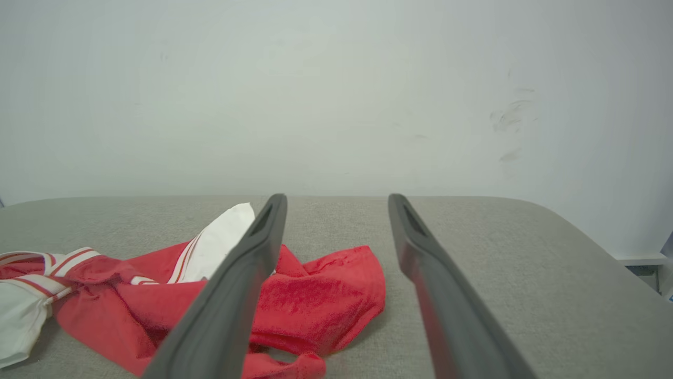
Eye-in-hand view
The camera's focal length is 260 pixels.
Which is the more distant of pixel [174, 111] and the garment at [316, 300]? Pixel [174, 111]
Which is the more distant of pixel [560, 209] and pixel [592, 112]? Pixel [560, 209]
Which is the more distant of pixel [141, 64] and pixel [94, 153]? Pixel [94, 153]
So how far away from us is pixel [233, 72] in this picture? ~53.6 cm
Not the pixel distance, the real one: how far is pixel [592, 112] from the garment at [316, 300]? ~70.1 cm
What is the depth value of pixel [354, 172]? ~60.9 cm
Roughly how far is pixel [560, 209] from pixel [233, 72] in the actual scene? ~83.5 cm
